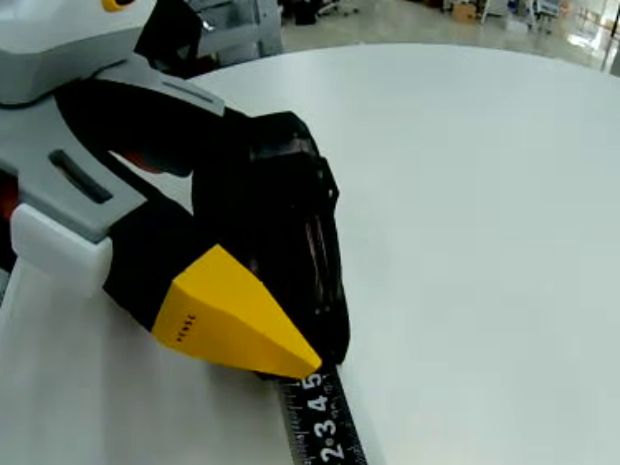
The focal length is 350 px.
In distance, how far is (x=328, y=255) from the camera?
4.53 inches

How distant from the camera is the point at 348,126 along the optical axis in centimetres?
26.8

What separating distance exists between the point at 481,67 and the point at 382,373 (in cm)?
39.5

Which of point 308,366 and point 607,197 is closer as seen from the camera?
point 308,366

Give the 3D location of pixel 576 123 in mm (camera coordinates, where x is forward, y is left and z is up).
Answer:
(274, -265, 131)

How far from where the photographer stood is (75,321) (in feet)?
0.581

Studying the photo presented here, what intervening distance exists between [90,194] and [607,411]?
0.762 ft

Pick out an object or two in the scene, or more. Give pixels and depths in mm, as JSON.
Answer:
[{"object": "case", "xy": [278, 239], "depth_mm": 111}]

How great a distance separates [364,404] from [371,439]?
1.5 centimetres

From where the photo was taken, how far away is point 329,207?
4.59 inches

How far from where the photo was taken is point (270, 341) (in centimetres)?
9.4

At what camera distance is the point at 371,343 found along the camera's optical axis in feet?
0.487

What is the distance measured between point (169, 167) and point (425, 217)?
14.2 cm

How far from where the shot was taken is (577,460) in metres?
0.094

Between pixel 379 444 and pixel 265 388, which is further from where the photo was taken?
pixel 265 388

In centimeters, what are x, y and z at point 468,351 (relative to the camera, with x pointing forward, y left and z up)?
(13.9, -7.2, -5.2)

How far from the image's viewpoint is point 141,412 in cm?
13.6

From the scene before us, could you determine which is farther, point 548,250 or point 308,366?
point 548,250
